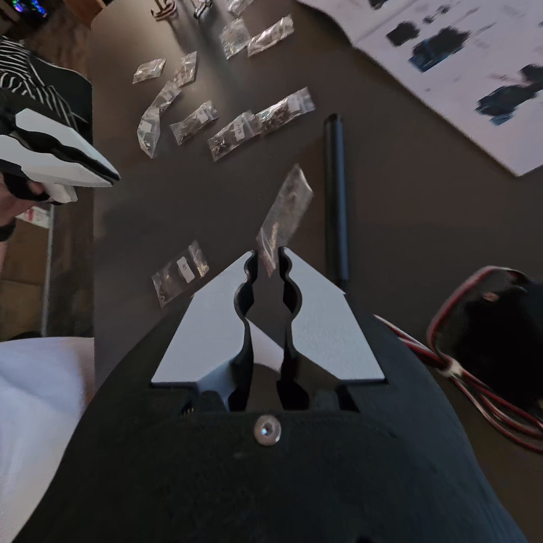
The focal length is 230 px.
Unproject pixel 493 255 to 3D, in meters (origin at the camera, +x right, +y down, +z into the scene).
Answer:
(0.139, -0.010, 0.143)

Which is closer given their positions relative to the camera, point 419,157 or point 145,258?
point 419,157

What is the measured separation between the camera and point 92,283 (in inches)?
76.00

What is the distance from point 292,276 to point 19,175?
0.880ft

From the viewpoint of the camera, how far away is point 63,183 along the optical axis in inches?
8.32

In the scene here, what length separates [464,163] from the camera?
0.165 meters

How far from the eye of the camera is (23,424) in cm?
19.8

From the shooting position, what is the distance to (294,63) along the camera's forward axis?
0.264 m

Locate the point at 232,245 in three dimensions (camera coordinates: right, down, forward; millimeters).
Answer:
(-37, -25, 216)

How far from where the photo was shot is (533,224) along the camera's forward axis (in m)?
0.141

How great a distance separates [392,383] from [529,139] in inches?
8.17

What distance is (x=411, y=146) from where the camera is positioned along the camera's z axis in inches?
7.22

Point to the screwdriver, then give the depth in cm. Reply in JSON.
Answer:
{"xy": [336, 191], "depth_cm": 18.0}

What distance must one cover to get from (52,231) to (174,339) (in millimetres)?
3353

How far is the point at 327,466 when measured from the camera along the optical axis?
0.045 meters

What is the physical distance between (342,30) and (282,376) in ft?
1.180

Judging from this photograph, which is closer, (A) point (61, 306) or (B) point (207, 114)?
(B) point (207, 114)

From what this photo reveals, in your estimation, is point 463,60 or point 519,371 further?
point 463,60
